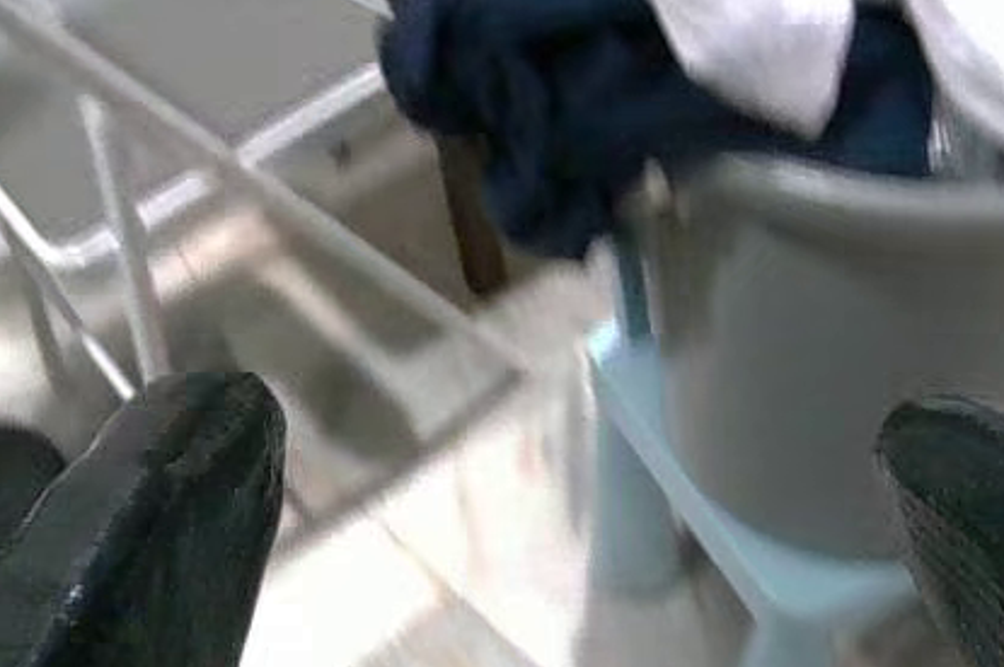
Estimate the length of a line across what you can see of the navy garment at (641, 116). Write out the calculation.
Real span ~ 26.2 cm
Edges: (383, 63), (925, 175)
Span in pixels = sqrt((925 - 383)**2 + (175 - 63)**2) = 553 px
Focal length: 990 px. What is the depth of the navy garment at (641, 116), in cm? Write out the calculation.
Distance from the camera = focal length * real span / span in pixels = 990 * 26.2 / 553 = 46.9 cm
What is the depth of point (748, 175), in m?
0.407
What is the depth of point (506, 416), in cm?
115.8
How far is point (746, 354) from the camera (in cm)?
52.7
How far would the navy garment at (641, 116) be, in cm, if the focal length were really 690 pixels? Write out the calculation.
Distance from the camera = focal length * real span / span in pixels = 690 * 26.2 / 553 = 32.7 cm
